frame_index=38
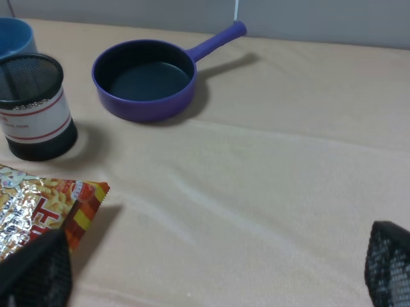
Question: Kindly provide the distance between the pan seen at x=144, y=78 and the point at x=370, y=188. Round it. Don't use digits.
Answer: thirty-five centimetres

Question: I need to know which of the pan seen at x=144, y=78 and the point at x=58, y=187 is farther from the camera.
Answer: the pan seen at x=144, y=78

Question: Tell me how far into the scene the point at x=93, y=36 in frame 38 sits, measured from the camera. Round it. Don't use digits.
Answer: sixty-six centimetres

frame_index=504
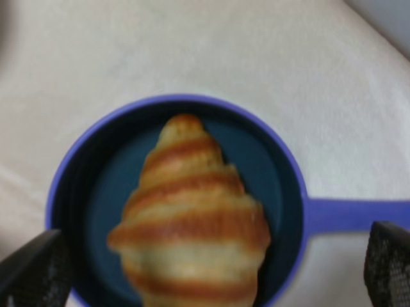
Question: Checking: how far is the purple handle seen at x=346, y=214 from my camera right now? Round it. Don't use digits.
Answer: twenty-two centimetres

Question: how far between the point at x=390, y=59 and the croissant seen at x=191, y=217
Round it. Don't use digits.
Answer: eighteen centimetres

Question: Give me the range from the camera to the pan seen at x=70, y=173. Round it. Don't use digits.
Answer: twenty-one centimetres

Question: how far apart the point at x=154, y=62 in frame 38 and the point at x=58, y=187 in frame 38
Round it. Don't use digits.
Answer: twenty-nine centimetres

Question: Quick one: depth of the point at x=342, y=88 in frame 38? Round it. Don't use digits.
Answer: fifty-nine centimetres

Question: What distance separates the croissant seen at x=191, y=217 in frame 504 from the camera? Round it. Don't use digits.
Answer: eighteen centimetres

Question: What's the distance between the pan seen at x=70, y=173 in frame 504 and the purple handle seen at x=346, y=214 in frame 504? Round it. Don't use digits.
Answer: sixteen centimetres

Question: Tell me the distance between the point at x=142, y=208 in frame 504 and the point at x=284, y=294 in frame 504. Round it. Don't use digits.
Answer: fourteen centimetres

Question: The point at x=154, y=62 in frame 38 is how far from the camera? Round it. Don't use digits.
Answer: sixty-one centimetres

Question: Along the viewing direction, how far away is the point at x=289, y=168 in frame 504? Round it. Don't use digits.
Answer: twenty-three centimetres

